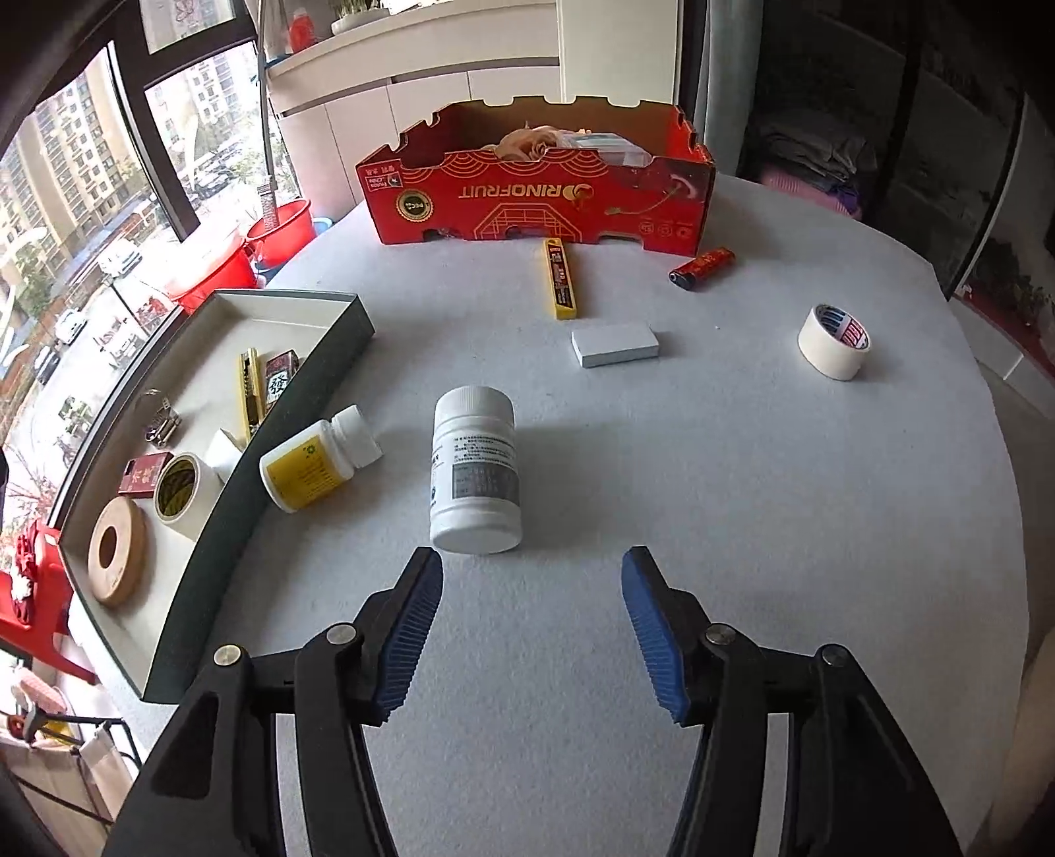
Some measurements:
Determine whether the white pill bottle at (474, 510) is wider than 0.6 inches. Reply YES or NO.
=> YES
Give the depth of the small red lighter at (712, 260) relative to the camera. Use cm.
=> 27.7 centimeters
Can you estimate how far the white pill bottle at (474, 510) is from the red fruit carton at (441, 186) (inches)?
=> 10.7 inches
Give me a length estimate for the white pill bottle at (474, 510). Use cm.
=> 7.4 centimeters
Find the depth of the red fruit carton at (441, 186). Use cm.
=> 27.5 centimeters
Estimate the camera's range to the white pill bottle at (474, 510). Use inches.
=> 6.1 inches
